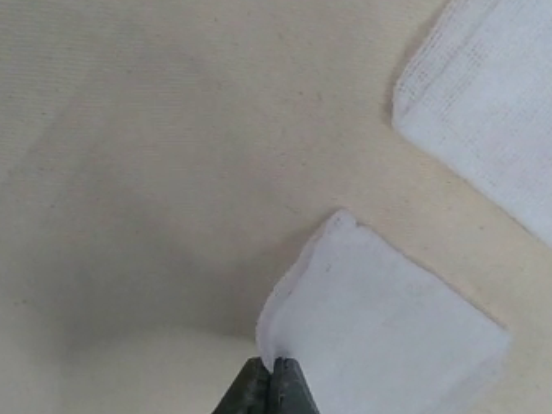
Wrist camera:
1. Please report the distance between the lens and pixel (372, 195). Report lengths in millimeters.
Roughly 143 millimeters.
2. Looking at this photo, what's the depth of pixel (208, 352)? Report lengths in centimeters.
15.7 centimeters or so.
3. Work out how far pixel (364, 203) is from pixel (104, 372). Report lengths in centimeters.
7.6 centimeters
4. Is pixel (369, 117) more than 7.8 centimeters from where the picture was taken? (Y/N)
Y
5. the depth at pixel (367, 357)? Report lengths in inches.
Somewhere near 6.4 inches.
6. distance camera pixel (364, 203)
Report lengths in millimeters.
Maybe 144 millimeters.
